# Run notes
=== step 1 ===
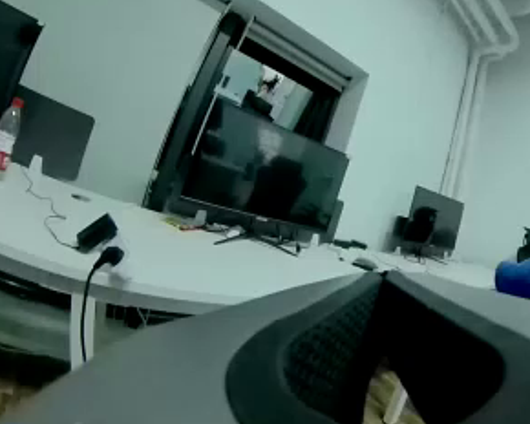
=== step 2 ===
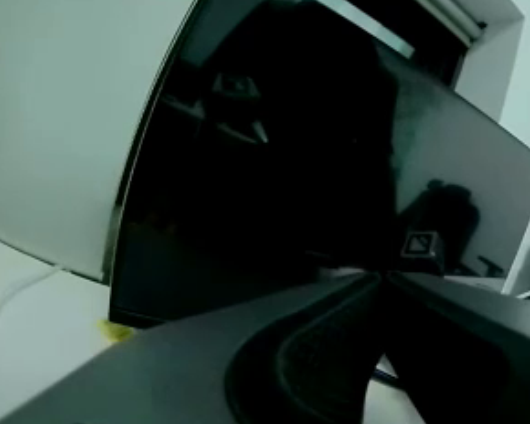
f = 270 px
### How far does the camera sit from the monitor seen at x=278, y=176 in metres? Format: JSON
{"value_m": 0.27}

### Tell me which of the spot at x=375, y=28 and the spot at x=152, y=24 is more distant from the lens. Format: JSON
{"value": "spot at x=375, y=28"}

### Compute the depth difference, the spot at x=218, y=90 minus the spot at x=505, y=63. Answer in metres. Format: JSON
{"value_m": -0.31}

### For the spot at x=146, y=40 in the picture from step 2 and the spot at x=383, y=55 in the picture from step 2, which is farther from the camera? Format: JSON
{"value": "spot at x=146, y=40 in the picture from step 2"}

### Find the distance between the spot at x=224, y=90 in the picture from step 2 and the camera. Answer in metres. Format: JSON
{"value_m": 0.23}

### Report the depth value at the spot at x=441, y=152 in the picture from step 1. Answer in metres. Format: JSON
{"value_m": 1.78}

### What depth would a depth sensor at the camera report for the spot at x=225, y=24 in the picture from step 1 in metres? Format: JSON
{"value_m": 1.28}

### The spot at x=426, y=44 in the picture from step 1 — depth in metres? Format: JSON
{"value_m": 1.49}

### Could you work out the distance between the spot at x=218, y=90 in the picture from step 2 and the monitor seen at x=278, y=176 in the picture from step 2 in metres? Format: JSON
{"value_m": 0.10}

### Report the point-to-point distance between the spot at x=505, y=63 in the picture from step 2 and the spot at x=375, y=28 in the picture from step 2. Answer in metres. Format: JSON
{"value_m": 0.46}

